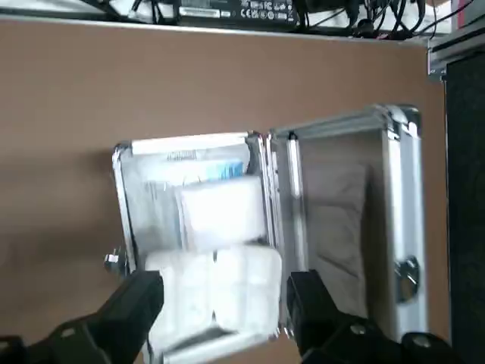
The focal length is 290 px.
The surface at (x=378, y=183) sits 23 centimetres from the camera.
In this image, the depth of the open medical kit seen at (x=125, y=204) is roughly 29 centimetres.
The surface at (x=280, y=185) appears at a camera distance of 34 centimetres.
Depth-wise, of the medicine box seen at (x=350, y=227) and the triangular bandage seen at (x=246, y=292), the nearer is the medicine box.
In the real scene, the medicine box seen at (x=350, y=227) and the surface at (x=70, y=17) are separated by 42 centimetres, point to point.
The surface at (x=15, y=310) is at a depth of 36 centimetres.
